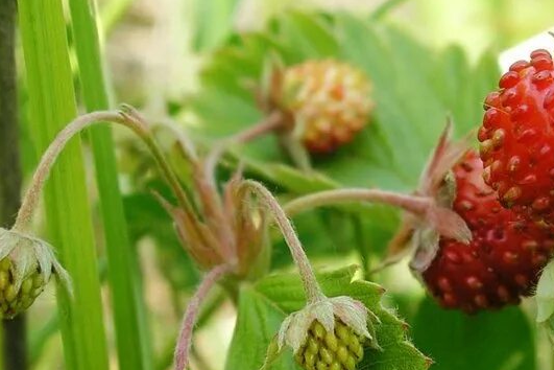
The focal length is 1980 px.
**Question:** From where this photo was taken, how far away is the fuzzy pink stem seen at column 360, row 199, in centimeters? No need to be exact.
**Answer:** Somewhere near 16 cm.

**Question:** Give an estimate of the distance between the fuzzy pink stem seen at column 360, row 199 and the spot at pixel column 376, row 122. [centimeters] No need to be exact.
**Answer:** About 3 cm, straight-line.

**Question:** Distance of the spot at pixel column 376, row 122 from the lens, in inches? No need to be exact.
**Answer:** That's 8 in.

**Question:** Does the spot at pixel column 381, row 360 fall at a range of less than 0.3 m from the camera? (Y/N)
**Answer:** Y

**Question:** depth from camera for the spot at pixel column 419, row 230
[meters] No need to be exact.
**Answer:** It's about 0.16 m away.

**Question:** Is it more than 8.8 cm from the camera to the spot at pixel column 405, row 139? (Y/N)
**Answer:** Y

